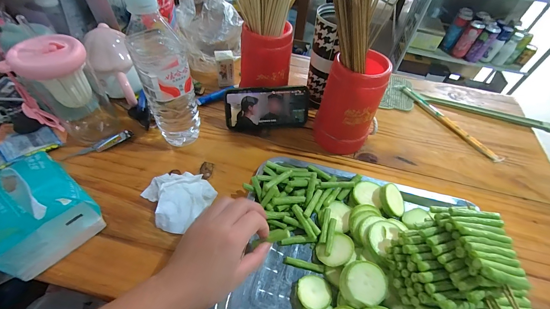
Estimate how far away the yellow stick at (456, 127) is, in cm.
51.0
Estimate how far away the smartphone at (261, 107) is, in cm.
45.1
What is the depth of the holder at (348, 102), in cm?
40.8
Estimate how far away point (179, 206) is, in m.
0.349
